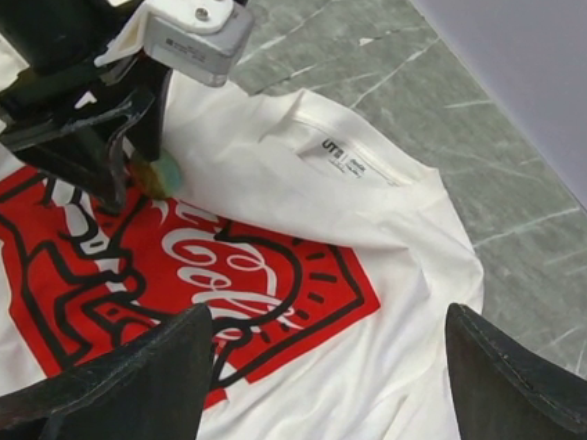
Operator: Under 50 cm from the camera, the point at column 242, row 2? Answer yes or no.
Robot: yes
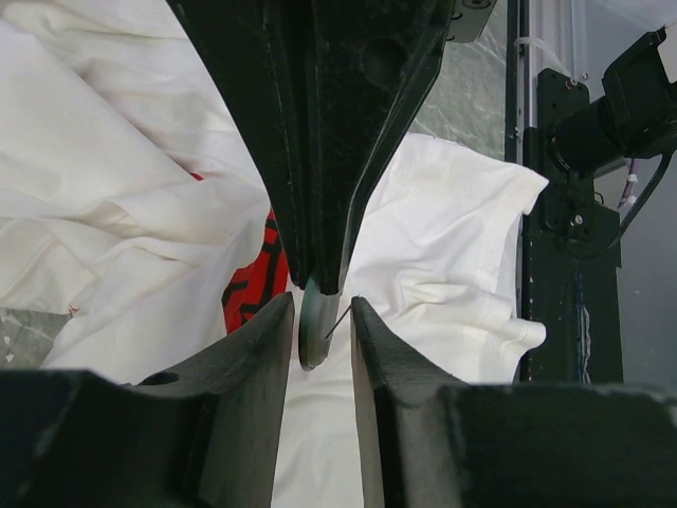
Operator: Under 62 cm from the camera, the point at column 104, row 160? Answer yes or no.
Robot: yes
